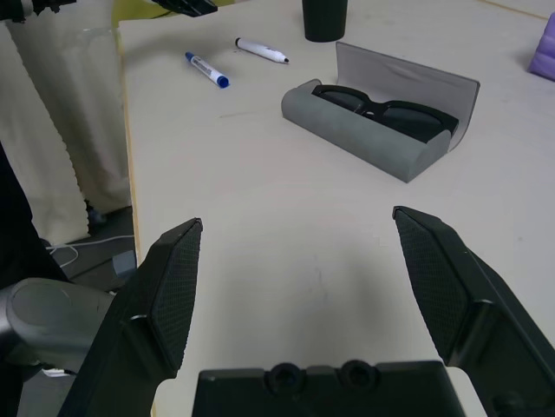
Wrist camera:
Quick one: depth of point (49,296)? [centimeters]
Roughly 37.9 cm.
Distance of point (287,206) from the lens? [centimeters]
Roughly 26.8 cm.
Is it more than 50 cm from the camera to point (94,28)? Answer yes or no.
Yes.
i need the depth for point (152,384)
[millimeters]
Roughly 88 mm.
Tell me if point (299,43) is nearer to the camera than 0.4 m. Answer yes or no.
No.
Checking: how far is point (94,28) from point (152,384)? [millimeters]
Roughly 1135 mm.
